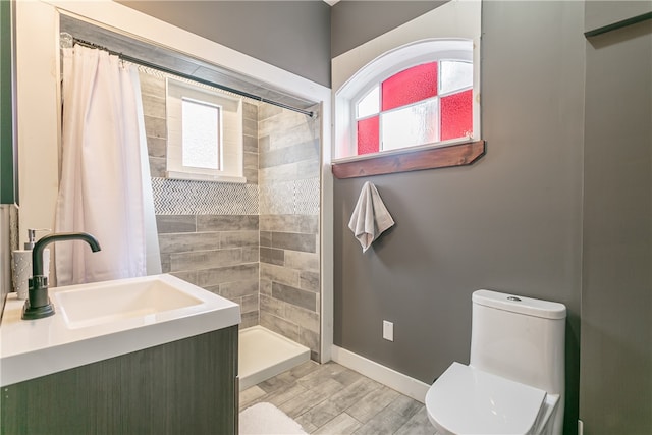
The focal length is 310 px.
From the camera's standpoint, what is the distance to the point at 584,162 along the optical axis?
128cm

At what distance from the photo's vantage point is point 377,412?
1.82m

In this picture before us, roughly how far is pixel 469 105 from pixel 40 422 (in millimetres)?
2161

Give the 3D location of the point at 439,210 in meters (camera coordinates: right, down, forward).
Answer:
(0.68, -0.04, 1.82)

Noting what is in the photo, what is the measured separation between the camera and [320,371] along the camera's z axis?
229cm

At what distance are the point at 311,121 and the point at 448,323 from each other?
175 centimetres

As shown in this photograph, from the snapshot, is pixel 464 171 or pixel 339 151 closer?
pixel 464 171

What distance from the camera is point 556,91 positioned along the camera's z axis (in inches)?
56.4

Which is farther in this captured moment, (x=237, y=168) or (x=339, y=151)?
(x=237, y=168)

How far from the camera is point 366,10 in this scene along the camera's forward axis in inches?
85.8

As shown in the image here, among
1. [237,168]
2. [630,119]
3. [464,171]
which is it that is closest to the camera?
[630,119]

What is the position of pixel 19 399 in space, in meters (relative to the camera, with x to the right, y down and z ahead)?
(-0.66, 0.39, 0.66)

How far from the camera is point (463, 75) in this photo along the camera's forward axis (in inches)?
72.1

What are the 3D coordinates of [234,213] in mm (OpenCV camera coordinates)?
(-859, -38, 2883)

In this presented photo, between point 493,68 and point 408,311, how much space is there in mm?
1484

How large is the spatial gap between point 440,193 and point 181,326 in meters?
1.51

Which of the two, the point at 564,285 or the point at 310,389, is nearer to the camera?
the point at 564,285

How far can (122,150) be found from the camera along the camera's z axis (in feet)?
5.10

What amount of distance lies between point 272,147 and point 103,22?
1.56 meters

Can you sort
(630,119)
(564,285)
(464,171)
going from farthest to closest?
(464,171), (564,285), (630,119)

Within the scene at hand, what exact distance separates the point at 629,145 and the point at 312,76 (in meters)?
1.85

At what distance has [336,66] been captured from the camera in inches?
92.9

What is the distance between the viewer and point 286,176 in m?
2.71
